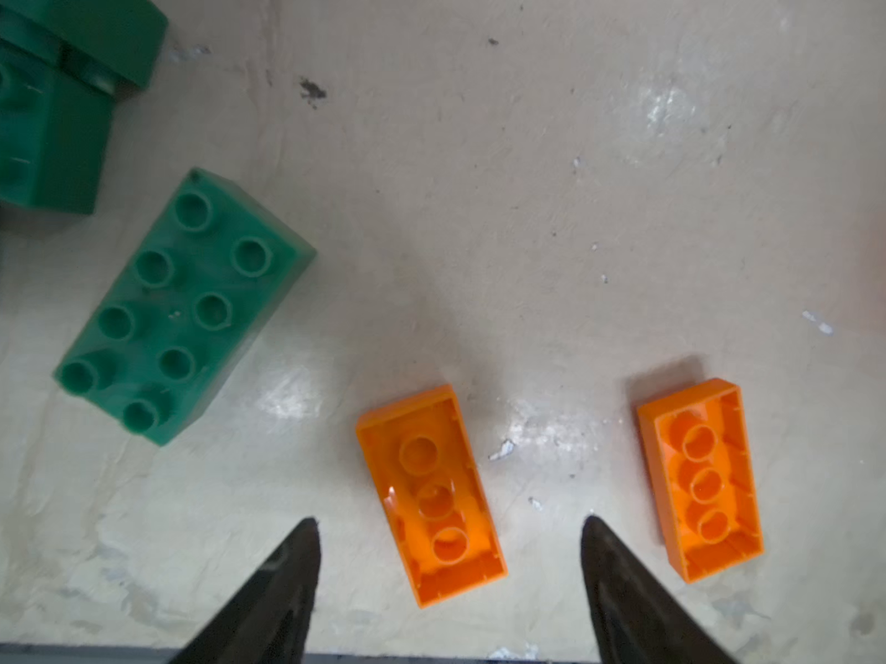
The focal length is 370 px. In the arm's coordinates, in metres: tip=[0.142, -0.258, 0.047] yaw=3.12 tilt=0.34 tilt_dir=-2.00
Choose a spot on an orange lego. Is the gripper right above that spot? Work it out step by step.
Orange lego: at (412, 434)
Going straight down, the gripper lands at: (435, 475)
Gap right in the image ≈ -0.007 m
Gap up in the image ≈ 0.014 m
Image right, in the arm's axes = (cos(yaw), sin(yaw)) = (cos(3.12), sin(3.12)) = (-1.000, 0.022)
Image up, in the arm's axes = (-sin(yaw), cos(yaw)) = (-0.022, -1.000)
Move = gap right × image right + gap up × image up = -0.007 × (-1.000, 0.022) + 0.014 × (-0.022, -1.000) = (0.007, -0.014) m
New position = tip + move = (0.142, -0.258) + (0.007, -0.014) = (0.149, -0.272) m
Length of the move = √(0.007² + (-0.014)²) = 0.016 m
Lined up (within 0.02 m)? 0.016 < 0.02, so yes
